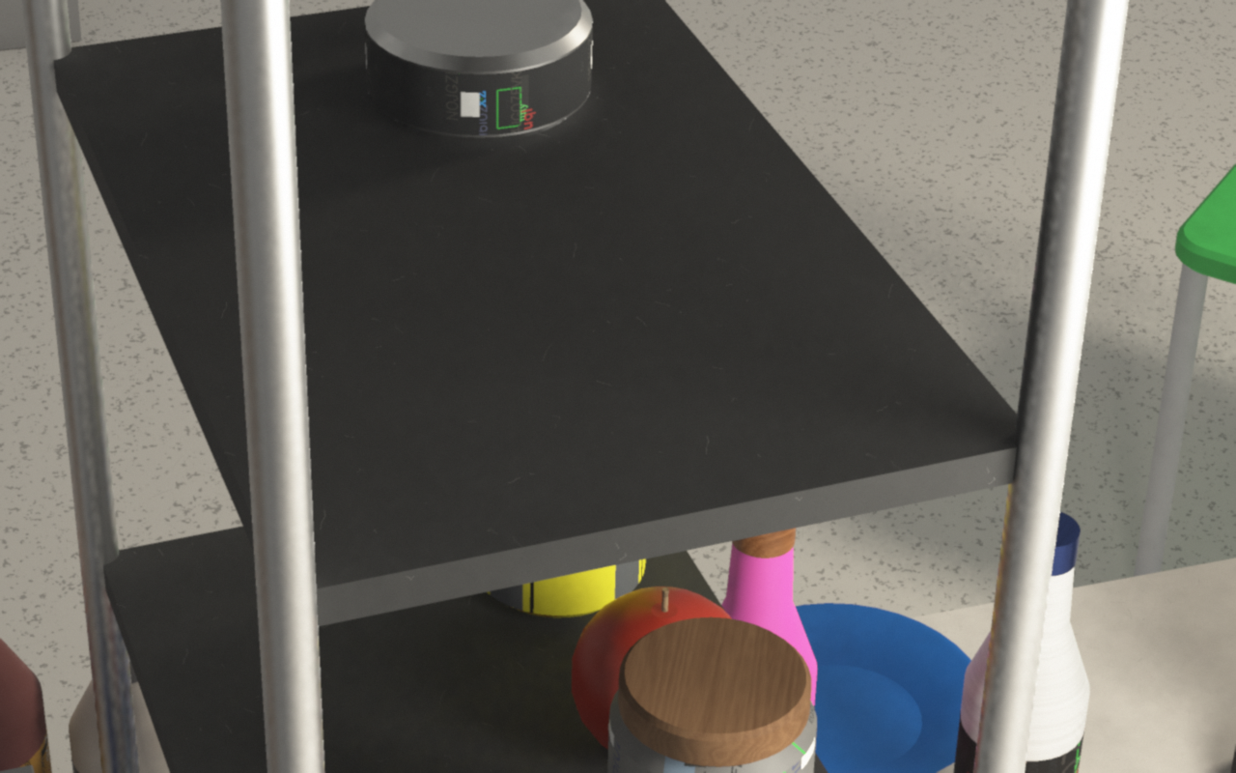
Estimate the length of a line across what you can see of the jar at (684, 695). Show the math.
Physical size ≈ 6.8 cm
Edge pixels: (614, 695), (810, 695)
Size in pixels = 810 − 614 = 196 px
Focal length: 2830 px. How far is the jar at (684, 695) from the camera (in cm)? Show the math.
Depth = focal length × physical size ÷ size in pixels = 2830 × 6.8 ÷ 196 = 98.2 cm
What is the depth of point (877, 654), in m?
1.583
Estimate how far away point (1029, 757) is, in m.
1.349
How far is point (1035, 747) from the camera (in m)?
1.346
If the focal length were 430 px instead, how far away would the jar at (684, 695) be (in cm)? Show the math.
Depth = focal length × physical size ÷ size in pixels = 430 × 6.8 ÷ 196 = 14.9 cm
